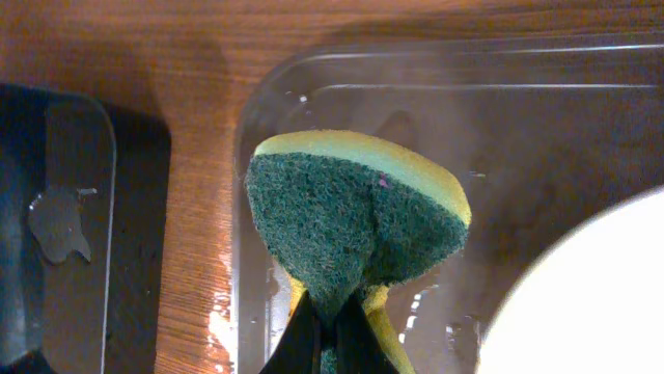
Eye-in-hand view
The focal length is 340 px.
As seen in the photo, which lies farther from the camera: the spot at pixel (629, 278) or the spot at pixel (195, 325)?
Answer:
The spot at pixel (195, 325) is the more distant one.
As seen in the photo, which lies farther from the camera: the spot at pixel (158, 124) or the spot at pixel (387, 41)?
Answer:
The spot at pixel (158, 124) is the more distant one.
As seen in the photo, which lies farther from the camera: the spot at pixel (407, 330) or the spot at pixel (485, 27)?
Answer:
The spot at pixel (407, 330) is the more distant one.
